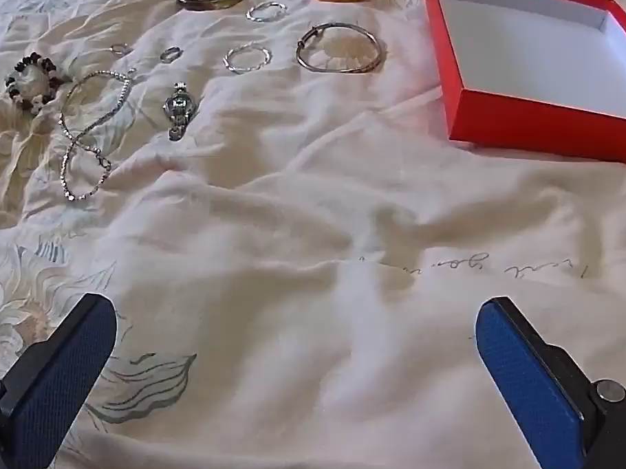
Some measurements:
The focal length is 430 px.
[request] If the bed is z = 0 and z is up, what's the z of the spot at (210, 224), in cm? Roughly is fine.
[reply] 0
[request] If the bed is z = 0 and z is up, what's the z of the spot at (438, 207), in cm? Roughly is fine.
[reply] 0
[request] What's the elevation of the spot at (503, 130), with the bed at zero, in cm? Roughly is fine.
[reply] 2
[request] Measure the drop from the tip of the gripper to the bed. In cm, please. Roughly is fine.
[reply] 6
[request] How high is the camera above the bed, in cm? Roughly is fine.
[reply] 18
